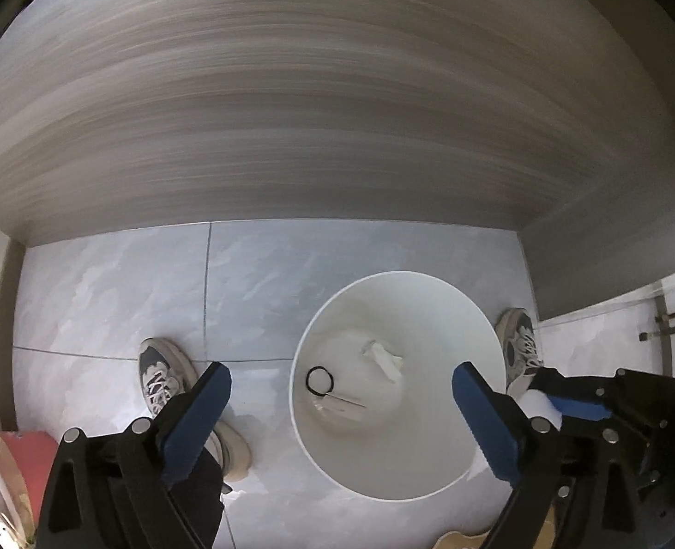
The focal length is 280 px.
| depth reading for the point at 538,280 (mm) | 623 |
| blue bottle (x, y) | No blue bottle visible. |
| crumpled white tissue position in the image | 384,355 |
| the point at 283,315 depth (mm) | 523 |
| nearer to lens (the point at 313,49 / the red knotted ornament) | Red knotted ornament not found. |
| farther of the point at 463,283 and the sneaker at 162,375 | point at 463,283 |
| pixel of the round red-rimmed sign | Not found. |
